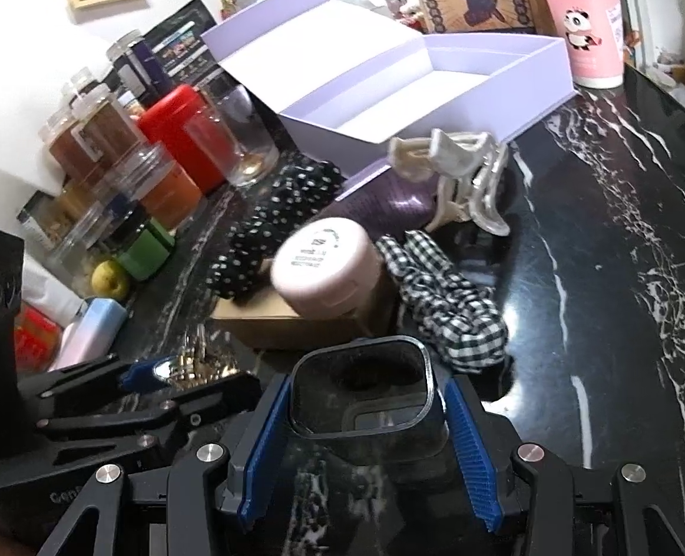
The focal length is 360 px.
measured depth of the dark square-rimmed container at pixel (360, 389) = 147 mm
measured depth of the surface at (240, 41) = 475 mm
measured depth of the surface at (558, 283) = 162 mm
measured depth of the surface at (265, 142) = 415 mm
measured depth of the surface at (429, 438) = 116 mm
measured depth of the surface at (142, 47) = 370 mm
